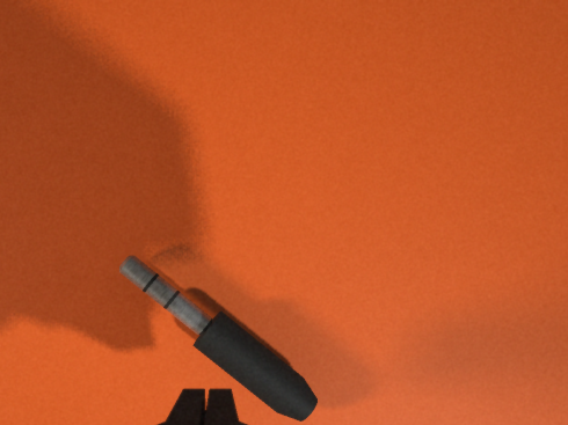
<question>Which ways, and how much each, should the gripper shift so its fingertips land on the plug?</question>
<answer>Approximately 0.5 cm to the right, 1.0 cm up and 2.3 cm forward.</answer>
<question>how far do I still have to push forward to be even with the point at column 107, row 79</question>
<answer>Looks like 4.8 cm.</answer>
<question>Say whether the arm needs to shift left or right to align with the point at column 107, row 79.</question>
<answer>I'd say left.</answer>
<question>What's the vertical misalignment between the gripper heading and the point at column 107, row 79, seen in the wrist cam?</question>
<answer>Roughly 8.2 cm up.</answer>
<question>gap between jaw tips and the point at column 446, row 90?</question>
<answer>Approximately 12.0 cm.</answer>
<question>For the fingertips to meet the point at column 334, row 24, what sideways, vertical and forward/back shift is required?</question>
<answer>You'd move 3.5 cm to the right, 9.9 cm up and 5.8 cm forward.</answer>
